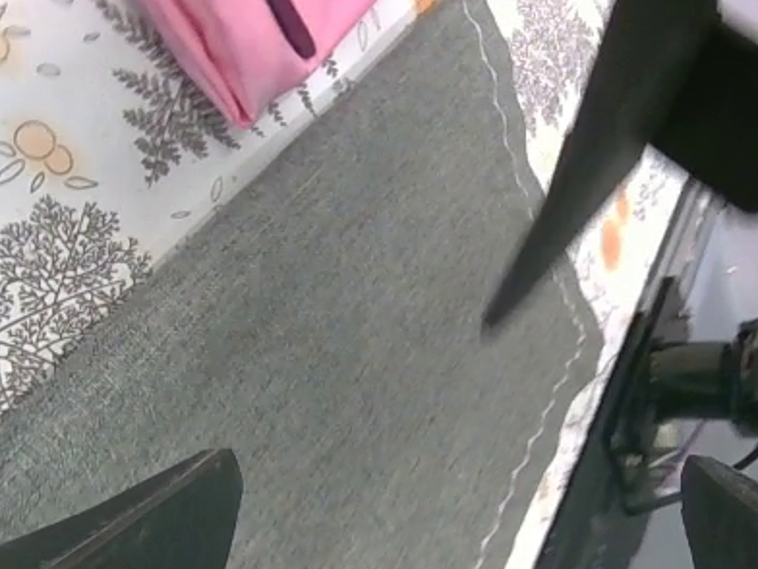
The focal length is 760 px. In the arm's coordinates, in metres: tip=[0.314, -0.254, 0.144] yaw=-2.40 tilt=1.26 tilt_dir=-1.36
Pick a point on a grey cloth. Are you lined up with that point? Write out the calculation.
Grey cloth: at (306, 339)
Where the gripper would land if lowered straight down: (93, 458)
Offset right in the image ≈ 0.083 m
Offset up in the image ≈ 0.043 m
Image right, in the arm's axes = (cos(yaw), sin(yaw)) = (cos(-2.40), sin(-2.40)) = (-0.737, -0.675)
Image up, in the arm's axes = (-sin(yaw), cos(yaw)) = (0.675, -0.737)
Move = offset right × image right + offset up × image up = 0.083 × (-0.737, -0.675) + 0.043 × (0.675, -0.737) = (-0.032, -0.088) m
New position = tip + move = (0.314, -0.254) + (-0.032, -0.088) = (0.282, -0.342) m
Distance to move = √((-0.032)² + (-0.088)²) = 0.094 m
Lined up (within 0.02 m)? 0.094 ≥ 0.02, so no
